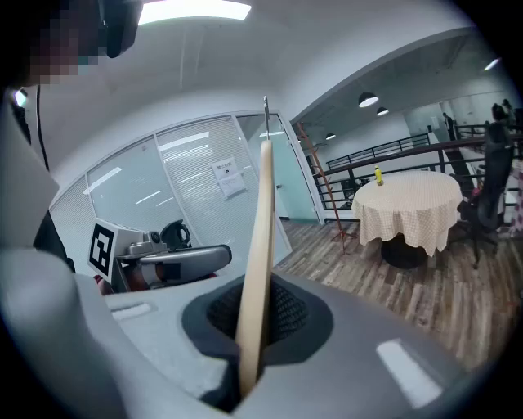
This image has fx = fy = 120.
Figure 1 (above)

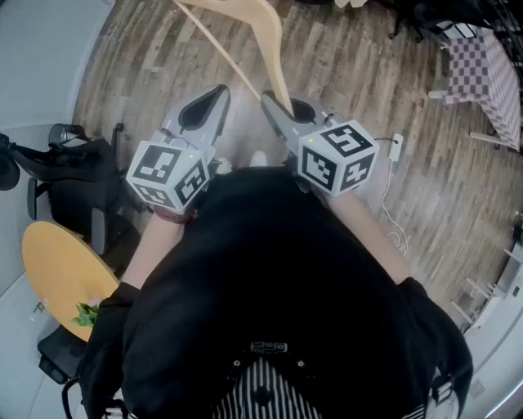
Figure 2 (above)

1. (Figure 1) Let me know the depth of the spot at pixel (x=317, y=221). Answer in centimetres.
Around 252.3 centimetres.
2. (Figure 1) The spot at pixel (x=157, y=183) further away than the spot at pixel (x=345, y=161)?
no
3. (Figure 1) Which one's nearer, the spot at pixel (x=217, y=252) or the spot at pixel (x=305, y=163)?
The spot at pixel (x=217, y=252) is closer to the camera.
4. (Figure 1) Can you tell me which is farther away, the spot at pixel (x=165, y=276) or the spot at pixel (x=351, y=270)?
The spot at pixel (x=351, y=270) is the more distant one.
